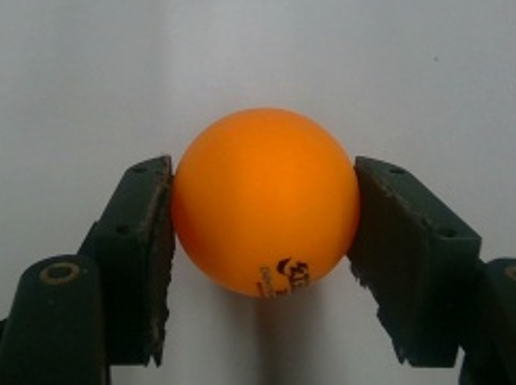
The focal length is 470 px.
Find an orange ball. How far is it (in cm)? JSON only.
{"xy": [264, 185], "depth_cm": 7.9}
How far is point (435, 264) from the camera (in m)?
0.067
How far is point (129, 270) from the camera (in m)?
0.069
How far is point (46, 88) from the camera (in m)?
0.149
